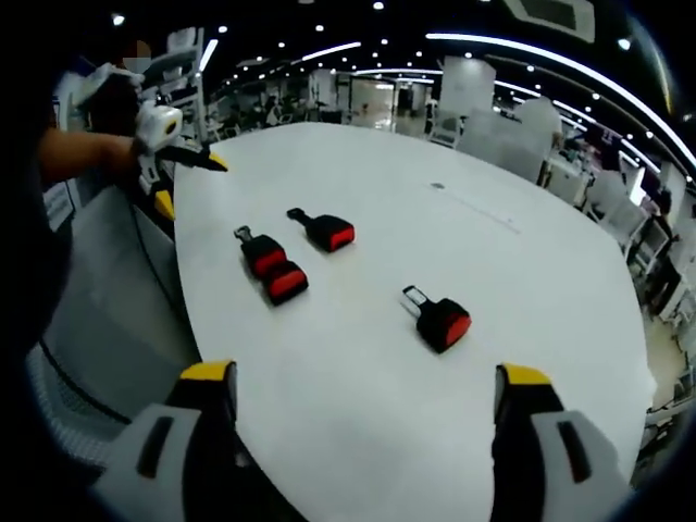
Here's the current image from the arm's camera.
camera to pixel (238, 350) distance pls
Roughly is fine.
=> 21 cm
Pixel (470, 177) to pixel (238, 350), how far? Roughly is fine.
=> 77 cm
Range to pixel (396, 76)? Roughly is fine.
=> 390 cm
Quick one: pixel (363, 367) nearer the lens than pixel (470, 177)?
=> Yes
What is the distance between the camera and pixel (362, 143)? Roughly is fine.
=> 93 cm
i need the depth for pixel (414, 293)
Roughly is fine.
=> 27 cm
